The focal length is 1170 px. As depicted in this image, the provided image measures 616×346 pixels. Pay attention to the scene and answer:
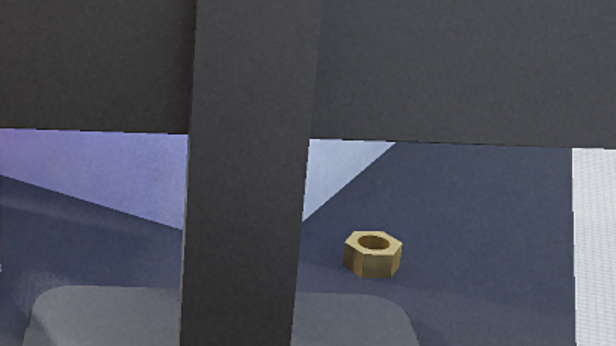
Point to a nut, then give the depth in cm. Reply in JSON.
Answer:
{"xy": [372, 254], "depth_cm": 74.4}

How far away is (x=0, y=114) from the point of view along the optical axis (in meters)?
0.546

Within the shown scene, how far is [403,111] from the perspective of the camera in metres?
0.571

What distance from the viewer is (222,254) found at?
56.1 centimetres

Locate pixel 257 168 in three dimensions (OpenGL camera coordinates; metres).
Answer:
(-0.023, 0.002, -0.545)

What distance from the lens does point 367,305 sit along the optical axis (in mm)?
698

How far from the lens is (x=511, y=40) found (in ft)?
1.847

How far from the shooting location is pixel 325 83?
1.838ft

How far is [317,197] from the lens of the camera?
0.833 metres

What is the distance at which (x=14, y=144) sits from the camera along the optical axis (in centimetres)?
82.7
